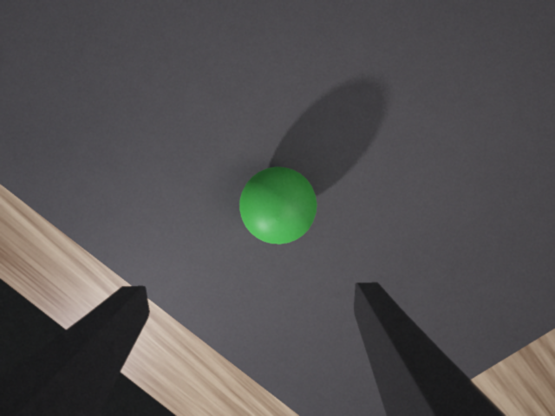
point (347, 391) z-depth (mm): 275
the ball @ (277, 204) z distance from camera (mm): 168
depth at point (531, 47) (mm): 185
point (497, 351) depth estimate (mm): 259
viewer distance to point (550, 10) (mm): 178
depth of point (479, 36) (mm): 183
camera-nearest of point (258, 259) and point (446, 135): point (446, 135)
